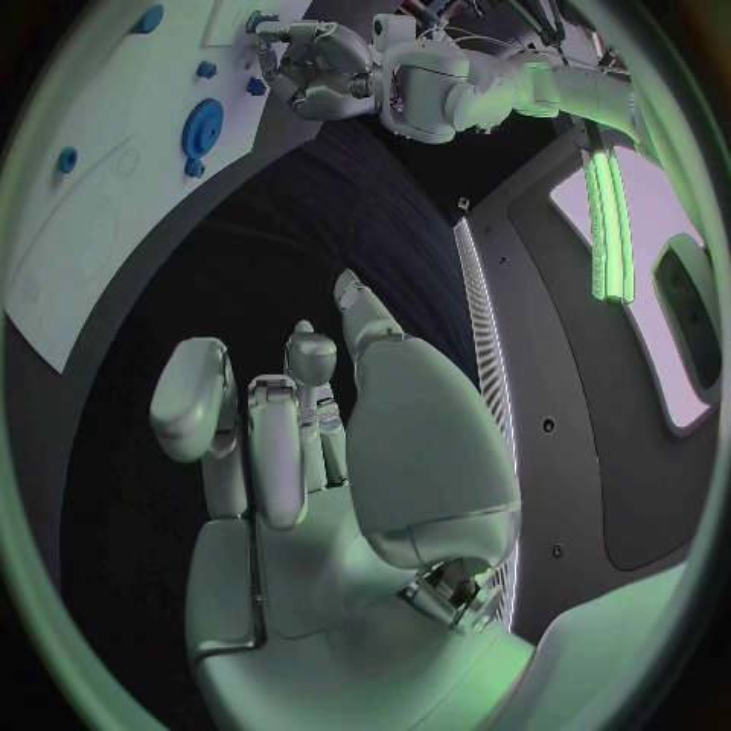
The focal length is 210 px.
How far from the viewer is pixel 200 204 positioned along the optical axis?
229 millimetres

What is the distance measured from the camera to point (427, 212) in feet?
6.55

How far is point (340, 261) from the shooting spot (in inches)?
38.53

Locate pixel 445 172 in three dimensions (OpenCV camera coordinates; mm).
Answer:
(1199, -2159, 2241)

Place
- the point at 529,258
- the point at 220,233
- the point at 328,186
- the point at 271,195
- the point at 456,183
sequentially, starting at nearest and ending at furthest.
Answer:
the point at 220,233
the point at 271,195
the point at 328,186
the point at 529,258
the point at 456,183

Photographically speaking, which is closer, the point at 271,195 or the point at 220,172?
the point at 220,172

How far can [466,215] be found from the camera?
100.38 inches

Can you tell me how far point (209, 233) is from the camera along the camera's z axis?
61.2 cm

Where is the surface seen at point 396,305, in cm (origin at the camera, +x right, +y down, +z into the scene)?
(21.3, -27.7, 114.9)

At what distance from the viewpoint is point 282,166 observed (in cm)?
91.3

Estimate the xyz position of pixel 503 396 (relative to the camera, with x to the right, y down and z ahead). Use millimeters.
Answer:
(1066, 186, 1298)

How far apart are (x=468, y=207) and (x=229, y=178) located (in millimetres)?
3338

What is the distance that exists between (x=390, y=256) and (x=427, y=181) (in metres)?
2.07

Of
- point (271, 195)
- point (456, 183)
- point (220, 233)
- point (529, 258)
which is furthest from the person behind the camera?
point (456, 183)

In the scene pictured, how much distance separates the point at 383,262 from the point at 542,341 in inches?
50.07

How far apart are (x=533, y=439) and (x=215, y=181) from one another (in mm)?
1699

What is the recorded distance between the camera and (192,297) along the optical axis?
1.768ft

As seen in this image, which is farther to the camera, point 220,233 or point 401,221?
point 401,221

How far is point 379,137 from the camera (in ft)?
6.51

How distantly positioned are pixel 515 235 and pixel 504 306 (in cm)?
76.3

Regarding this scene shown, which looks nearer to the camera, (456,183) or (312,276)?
(312,276)

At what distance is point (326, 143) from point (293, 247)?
1.05 metres

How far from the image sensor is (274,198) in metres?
0.83
